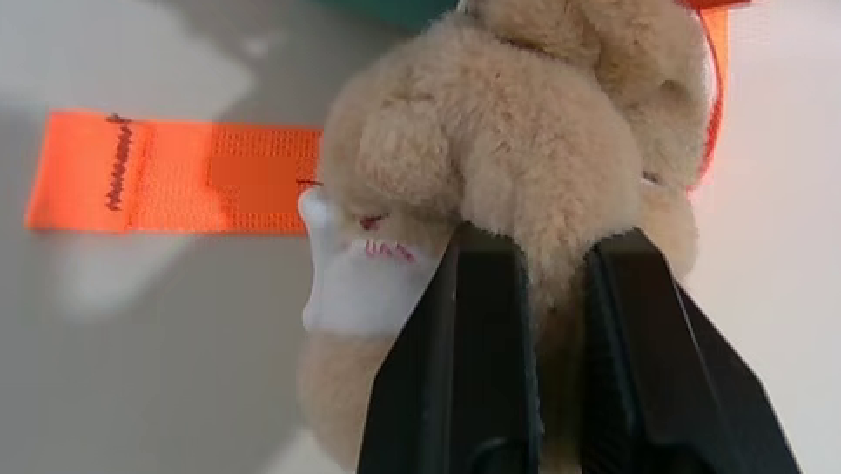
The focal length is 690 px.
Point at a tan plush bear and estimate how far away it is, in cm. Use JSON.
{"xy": [538, 119], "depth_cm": 8.7}
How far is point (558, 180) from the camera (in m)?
0.084
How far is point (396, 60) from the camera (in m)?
0.101
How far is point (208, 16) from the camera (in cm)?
16.2
